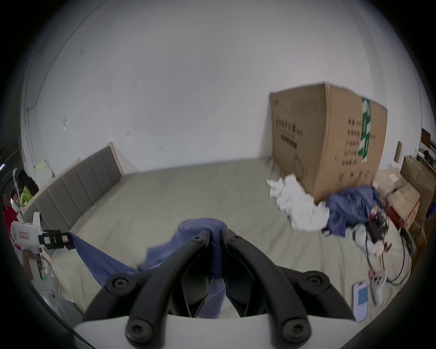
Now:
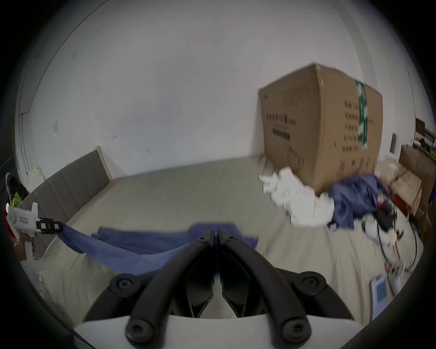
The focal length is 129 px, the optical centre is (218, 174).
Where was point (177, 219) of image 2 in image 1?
[191, 217]
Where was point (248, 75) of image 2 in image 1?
[260, 79]
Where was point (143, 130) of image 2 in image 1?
[156, 129]
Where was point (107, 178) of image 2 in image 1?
[120, 174]
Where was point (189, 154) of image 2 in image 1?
[201, 154]
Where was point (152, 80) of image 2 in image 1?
[164, 80]
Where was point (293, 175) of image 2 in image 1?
[297, 183]
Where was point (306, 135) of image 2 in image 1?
[311, 148]
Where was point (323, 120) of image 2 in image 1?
[328, 137]
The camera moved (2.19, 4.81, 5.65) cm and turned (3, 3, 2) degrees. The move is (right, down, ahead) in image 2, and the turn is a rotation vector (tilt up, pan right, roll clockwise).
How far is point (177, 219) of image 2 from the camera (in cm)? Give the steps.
Match in image 1: (191, 217)
Lens distortion: small
Corrected for the turn = (191, 217) rotated by (-3, -3, -2) degrees = (185, 226)
Parallax in x = 185 - 177 = 8 px, too small to triangulate
Estimated depth ~ 45.4 cm
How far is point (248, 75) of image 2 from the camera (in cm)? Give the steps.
Match in image 1: (260, 79)
Lens distortion: too large to triangulate
Estimated depth ~ 70.6 cm
